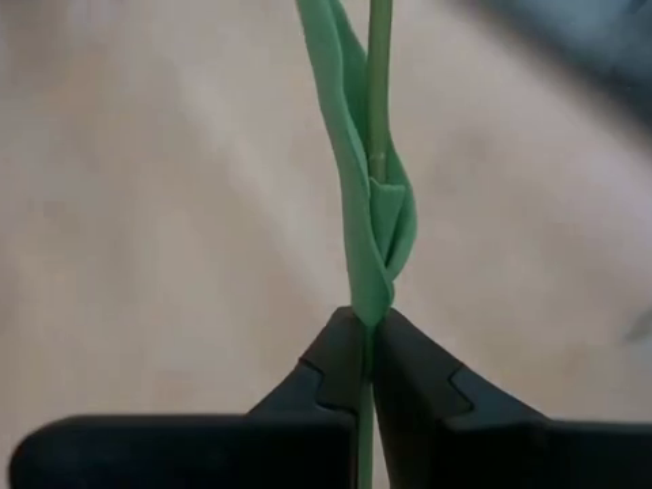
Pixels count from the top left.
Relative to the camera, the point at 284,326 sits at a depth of 229 mm.
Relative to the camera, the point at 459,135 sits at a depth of 312 mm.
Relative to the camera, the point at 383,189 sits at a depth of 96 mm.
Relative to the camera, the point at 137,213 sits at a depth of 254 mm.
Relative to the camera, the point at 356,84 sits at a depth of 98 mm.
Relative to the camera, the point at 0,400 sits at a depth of 199 mm.
